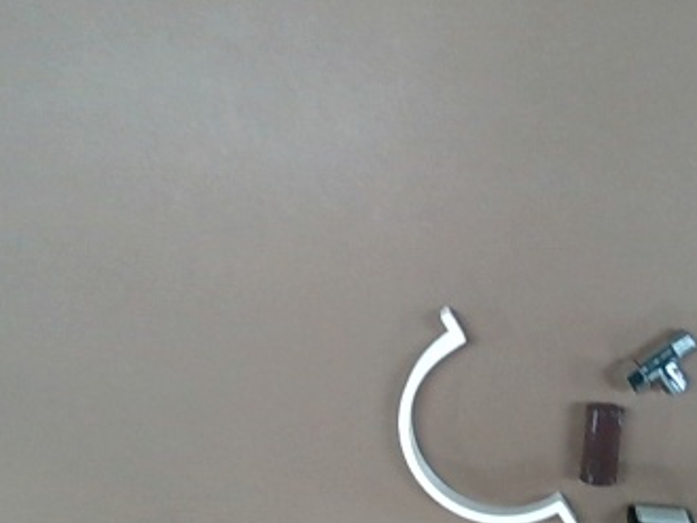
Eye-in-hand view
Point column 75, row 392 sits 70.3 cm from the camera.
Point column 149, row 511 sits 69.9 cm from the camera.
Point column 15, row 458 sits 71.7 cm from the camera.
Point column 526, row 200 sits 62.6 cm from the camera.
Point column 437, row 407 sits 64.9 cm from the camera.
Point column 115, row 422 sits 69.9 cm from the camera.
